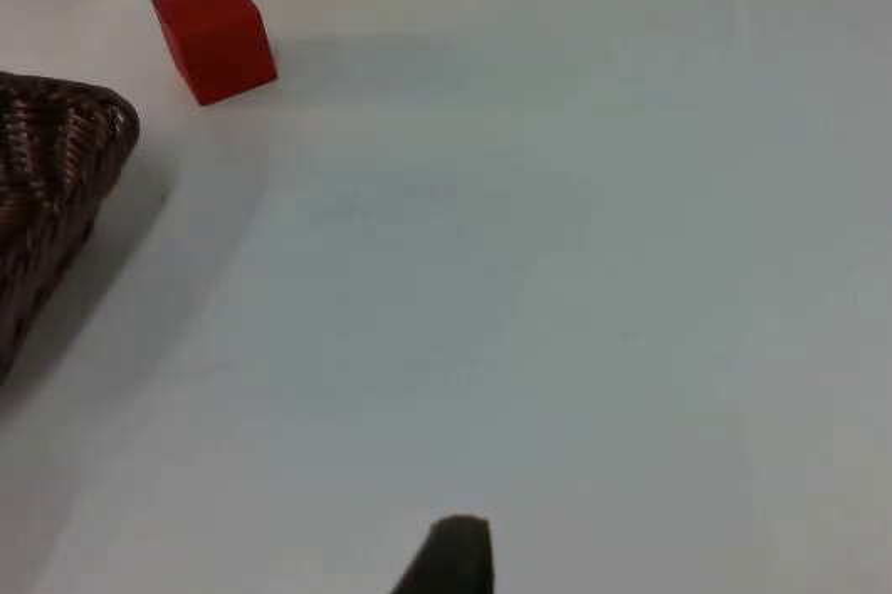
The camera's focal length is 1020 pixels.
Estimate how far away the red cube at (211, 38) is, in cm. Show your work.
Physical size ≈ 5.2 cm
Edge pixels: (172, 53), (261, 21)
Size in pixels = √((261 − 172)² + (53 − 21)²) = 95 px
Depth = focal length × physical size / size in pixels = 1020 × 5.2 / 95 = 55.8 cm
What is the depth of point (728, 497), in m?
0.430
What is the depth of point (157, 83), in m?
0.624
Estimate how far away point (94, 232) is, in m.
0.543
